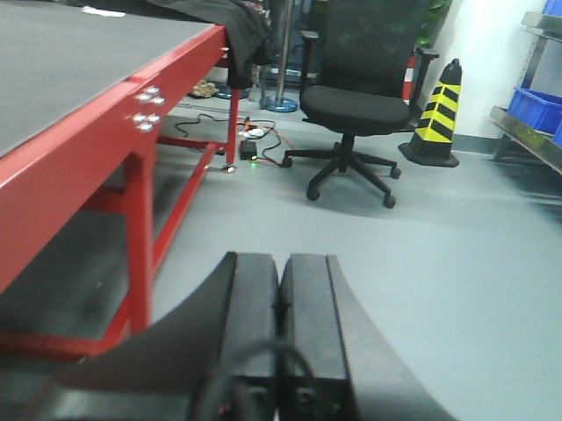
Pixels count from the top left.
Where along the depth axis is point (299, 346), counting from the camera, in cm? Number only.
8.9

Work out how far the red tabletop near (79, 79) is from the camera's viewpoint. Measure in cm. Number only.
65.9

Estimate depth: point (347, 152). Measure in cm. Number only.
223.4

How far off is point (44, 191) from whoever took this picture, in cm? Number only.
42.4

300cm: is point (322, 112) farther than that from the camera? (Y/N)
N

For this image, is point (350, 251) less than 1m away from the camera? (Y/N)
N

